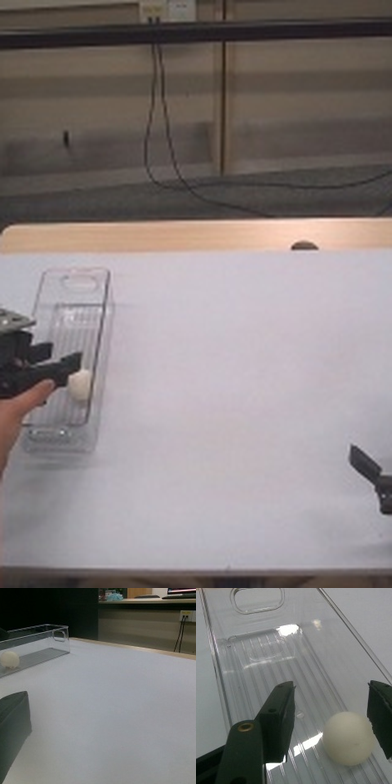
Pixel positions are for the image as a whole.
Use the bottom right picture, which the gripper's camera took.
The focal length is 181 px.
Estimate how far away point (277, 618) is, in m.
0.241
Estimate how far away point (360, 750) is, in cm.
11.4
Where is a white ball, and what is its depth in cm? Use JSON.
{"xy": [348, 737], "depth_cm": 11.2}
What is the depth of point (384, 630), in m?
0.255
